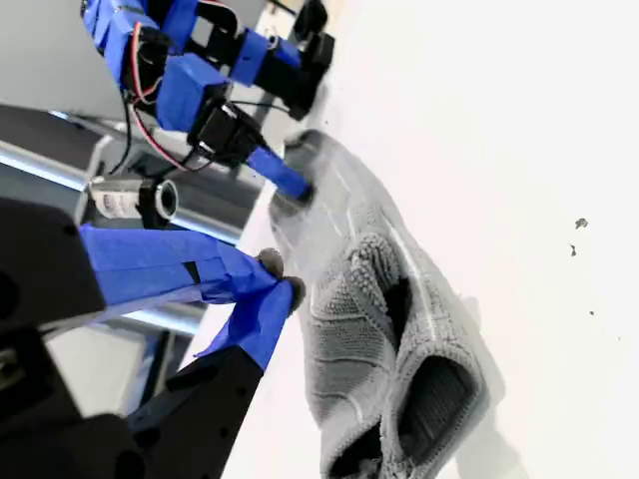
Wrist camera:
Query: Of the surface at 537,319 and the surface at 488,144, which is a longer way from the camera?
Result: The surface at 488,144
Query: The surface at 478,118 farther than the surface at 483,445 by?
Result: 6.5cm
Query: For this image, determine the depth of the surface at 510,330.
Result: 15.3cm
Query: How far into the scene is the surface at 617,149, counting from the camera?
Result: 13.8cm
